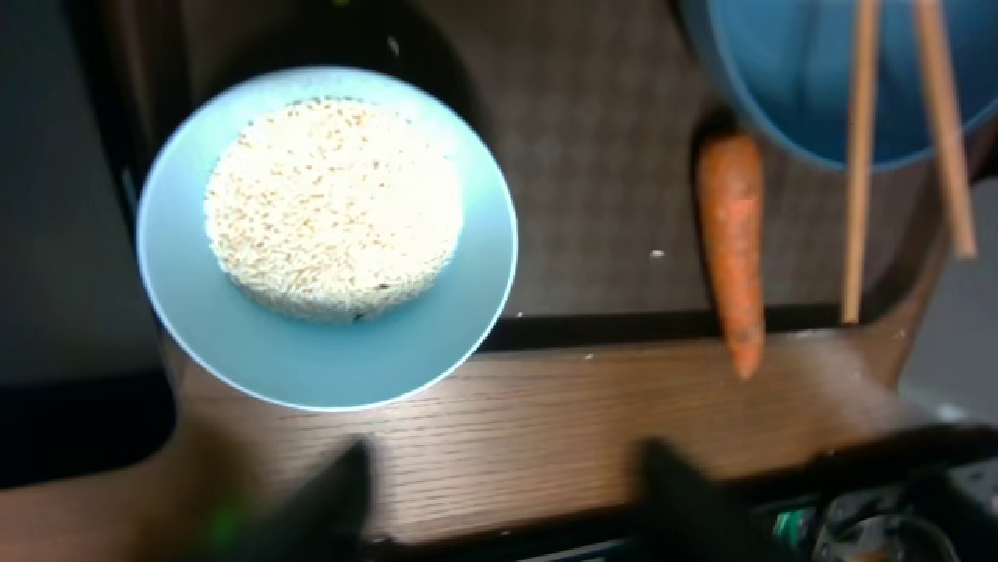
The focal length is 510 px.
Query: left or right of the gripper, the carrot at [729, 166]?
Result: right
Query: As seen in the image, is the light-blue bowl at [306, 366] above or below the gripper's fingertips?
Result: above
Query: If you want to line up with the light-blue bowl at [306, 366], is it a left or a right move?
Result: left
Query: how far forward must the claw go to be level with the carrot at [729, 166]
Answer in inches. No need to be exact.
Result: 6 in
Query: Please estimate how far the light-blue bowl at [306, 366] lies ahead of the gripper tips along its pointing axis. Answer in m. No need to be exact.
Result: 0.09 m
